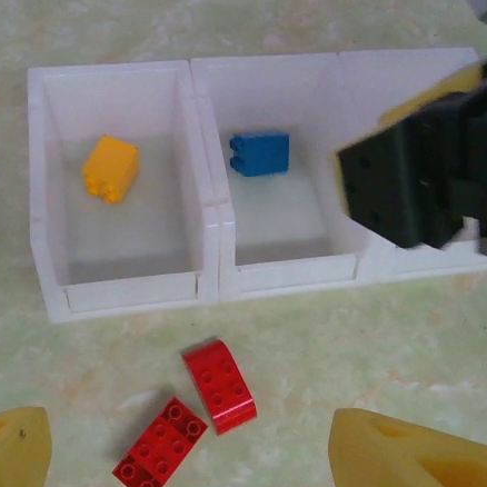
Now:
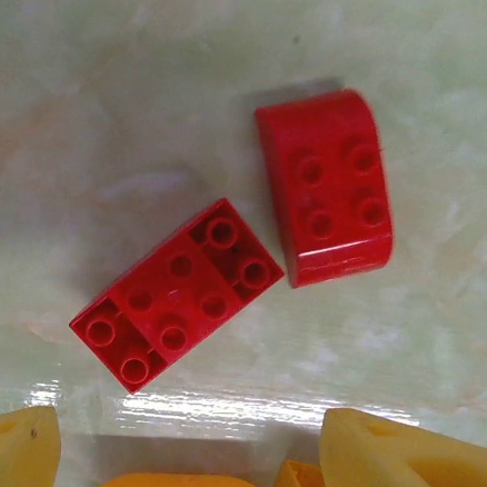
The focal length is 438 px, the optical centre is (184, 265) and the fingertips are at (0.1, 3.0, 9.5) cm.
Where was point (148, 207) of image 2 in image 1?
[140, 410]
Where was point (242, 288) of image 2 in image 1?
[190, 436]
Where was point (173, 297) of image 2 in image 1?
[158, 447]
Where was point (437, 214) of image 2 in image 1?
[278, 385]
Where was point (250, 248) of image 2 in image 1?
[189, 416]
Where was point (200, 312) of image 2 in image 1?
[173, 452]
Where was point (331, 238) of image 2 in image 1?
[224, 405]
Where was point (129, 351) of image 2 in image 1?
[142, 481]
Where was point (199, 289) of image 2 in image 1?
[170, 441]
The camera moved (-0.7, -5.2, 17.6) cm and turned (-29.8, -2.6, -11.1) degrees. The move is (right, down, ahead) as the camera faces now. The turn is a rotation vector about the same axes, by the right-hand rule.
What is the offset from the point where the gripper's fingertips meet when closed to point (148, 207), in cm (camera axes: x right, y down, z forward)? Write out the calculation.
In image 1: (140, 410)
Lens distortion: small
Without the rotation = (140, 410) rotated by (29.8, 2.6, 11.1) degrees = (157, 168)
Parallax in y = 168 − 207 = -39 px
Pixels from centre = 168 − 265 = -97 px
Depth = (focal length × move down − pixels from centre × move ahead) / parallax = (438 × (-5.2) − (-97) × 17.6) / (-39) = (-2277.6 − (-1707.2)) / (-39) = -570.4 / (-39) = 14.6 cm
Right of the camera = (x − centre x) × depth / focal length = (148 − 184) × 14.6 / 438 = -1.2 cm
Down from the camera = (y − centre y) × depth / focal length = (207 − 265) × 14.6 / 438 = -1.9 cm
Offset = (right, down, depth) − fingertips = (-1.2, -1.9, 14.6) − (0.1, 3.0, 9.5) = (-1.3, -4.9, 5.1) cm
Would the fingertips close on that exact spot? no
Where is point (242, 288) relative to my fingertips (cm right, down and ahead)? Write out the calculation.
In image 1: (190, 436)
Lens distortion: small
Without the rotation = (190, 436) rotated by (29.8, 2.6, 11.1) degrees = (200, 201)
Parallax in y = 201 − 288 = -87 px
Pixels from centre = 201 − 265 = -64 px
Depth = (focal length × move down − pixels from centre × move ahead) / parallax = (438 × (-5.2) − (-64) × 17.6) / (-87) = (-2277.6 − (-1126.4)) / (-87) = -1151.2 / (-87) = 13.2 cm
Right of the camera = (x − centre x) × depth / focal length = (242 − 184) × 13.2 / 438 = 1.7 cm
Down from the camera = (y − centre y) × depth / focal length = (288 − 265) × 13.2 / 438 = 0.7 cm
Offset = (right, down, depth) − fingertips = (1.7, 0.7, 13.2) − (0.1, 3.0, 9.5) = (1.6, -2.3, 3.7) cm
Would the fingertips close on that exact spot? no
